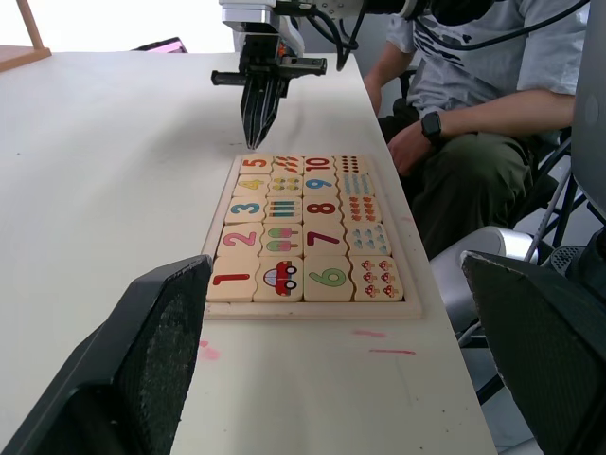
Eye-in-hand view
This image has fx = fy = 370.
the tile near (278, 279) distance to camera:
21.9 centimeters
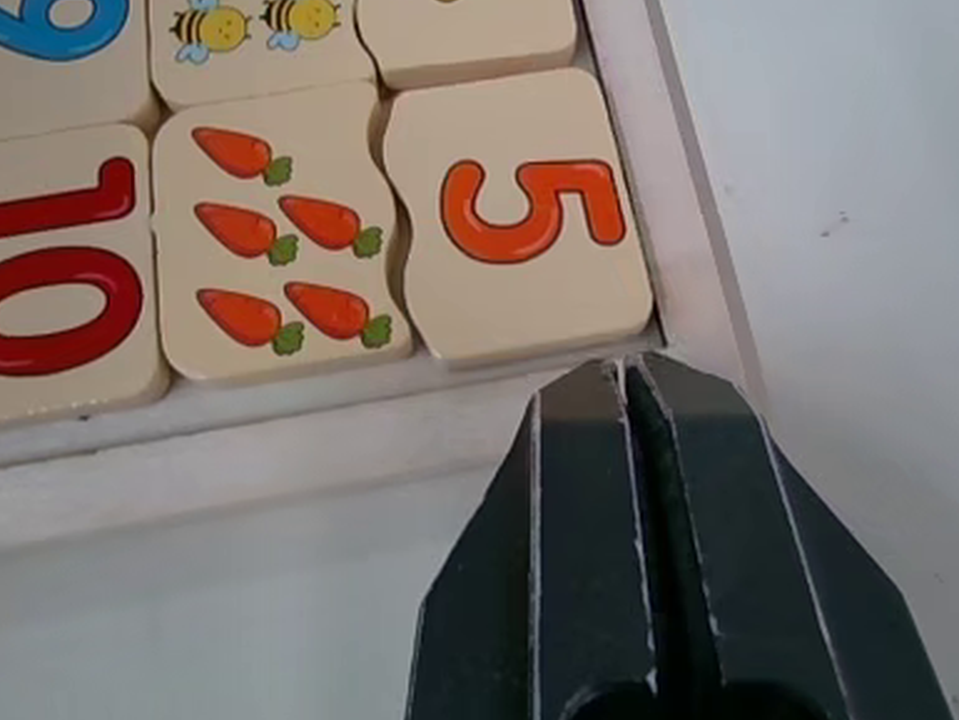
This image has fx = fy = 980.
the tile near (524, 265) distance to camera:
11.6 centimeters
